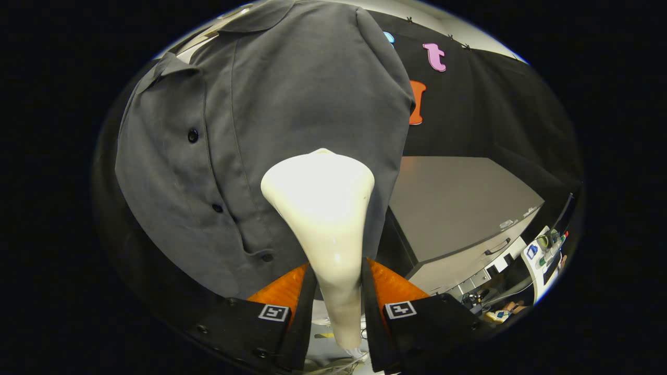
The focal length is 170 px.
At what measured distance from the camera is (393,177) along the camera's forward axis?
0.643 feet

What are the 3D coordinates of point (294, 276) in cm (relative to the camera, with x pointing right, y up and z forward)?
(-3.2, -7.0, 11.1)

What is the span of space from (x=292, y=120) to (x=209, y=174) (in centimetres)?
12.1

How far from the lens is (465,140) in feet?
3.32

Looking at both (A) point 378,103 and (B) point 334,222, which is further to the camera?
(A) point 378,103

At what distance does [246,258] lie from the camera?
22.9cm

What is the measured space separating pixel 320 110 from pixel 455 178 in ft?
1.14

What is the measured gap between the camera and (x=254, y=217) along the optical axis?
0.20 m

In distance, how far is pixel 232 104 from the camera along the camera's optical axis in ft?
0.43

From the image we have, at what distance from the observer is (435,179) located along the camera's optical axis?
0.33 metres

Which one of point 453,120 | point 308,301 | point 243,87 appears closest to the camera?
point 308,301

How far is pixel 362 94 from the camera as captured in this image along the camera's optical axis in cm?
15.0

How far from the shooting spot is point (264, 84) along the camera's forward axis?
12.8 cm

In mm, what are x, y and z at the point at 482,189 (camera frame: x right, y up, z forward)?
(331, 12, 285)

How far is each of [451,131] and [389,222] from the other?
3.864ft

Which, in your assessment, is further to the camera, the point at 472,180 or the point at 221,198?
the point at 472,180

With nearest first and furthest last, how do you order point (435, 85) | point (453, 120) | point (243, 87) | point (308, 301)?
point (308, 301), point (243, 87), point (435, 85), point (453, 120)

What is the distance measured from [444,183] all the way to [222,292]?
56.5 centimetres

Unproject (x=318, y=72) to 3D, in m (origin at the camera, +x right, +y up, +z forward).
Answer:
(-0.020, 0.146, 0.133)

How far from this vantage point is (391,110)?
156mm

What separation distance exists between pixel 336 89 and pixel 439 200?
0.27 metres

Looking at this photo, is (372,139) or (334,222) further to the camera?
(372,139)
